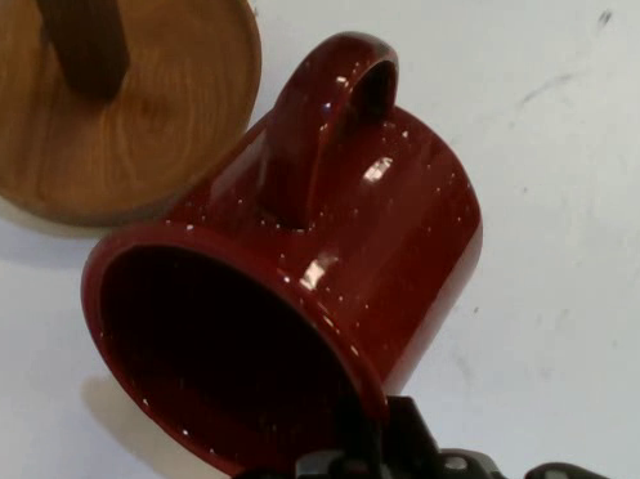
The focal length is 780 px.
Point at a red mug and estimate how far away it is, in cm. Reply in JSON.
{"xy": [294, 289], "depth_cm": 16.1}
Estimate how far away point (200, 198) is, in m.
0.176
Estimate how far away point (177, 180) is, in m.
0.325
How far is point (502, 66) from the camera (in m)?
0.361
